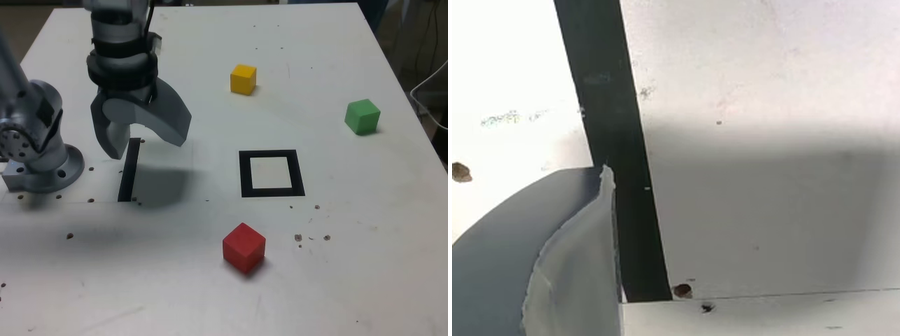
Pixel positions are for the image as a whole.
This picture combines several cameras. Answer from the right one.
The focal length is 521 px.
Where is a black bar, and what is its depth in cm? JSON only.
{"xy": [604, 100], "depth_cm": 17.6}
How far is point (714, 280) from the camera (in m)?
0.216
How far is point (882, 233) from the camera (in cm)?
19.4
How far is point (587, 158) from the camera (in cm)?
18.9
